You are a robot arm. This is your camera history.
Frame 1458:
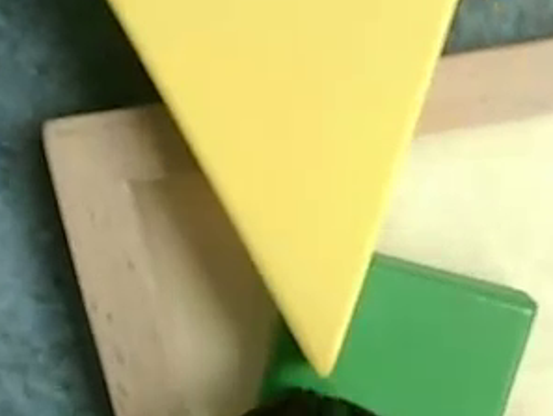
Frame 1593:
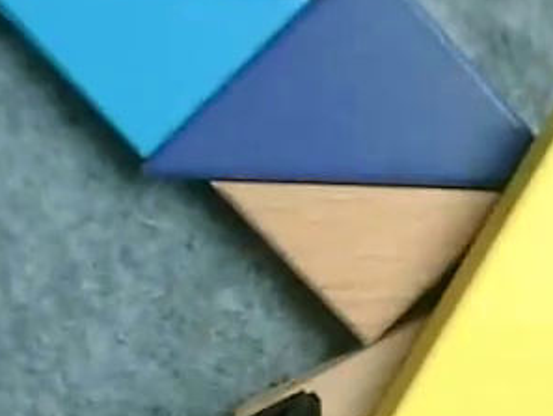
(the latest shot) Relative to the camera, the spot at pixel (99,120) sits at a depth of 14 centimeters.
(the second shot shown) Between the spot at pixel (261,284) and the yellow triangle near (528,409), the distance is 5 centimeters.
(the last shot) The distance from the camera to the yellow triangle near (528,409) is 12 centimeters.
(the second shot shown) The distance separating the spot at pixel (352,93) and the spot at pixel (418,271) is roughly 3 centimeters.
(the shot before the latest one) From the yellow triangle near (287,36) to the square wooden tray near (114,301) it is 4 centimeters.
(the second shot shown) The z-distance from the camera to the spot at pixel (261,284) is 14 centimeters.
